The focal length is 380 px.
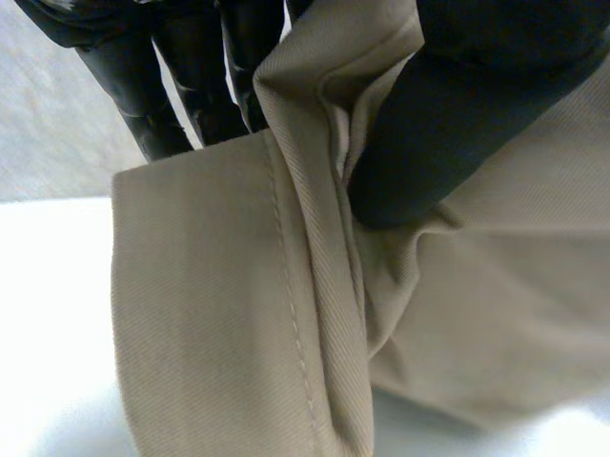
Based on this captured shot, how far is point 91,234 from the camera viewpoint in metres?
0.433

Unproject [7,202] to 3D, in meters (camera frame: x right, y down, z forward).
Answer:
(-0.433, -0.043, 0.537)

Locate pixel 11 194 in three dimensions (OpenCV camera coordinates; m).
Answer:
(-0.427, -0.054, 0.539)

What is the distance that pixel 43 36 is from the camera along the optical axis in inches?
19.94

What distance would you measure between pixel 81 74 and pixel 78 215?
213mm

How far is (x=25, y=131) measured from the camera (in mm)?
526

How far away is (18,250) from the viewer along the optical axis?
382 mm

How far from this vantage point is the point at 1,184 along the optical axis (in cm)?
52.9

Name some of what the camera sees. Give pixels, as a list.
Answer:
- shorts (238, 313)

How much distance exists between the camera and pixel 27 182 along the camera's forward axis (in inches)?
21.41

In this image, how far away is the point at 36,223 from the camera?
46.0cm

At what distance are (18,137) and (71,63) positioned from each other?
0.129 meters

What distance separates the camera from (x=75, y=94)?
544mm
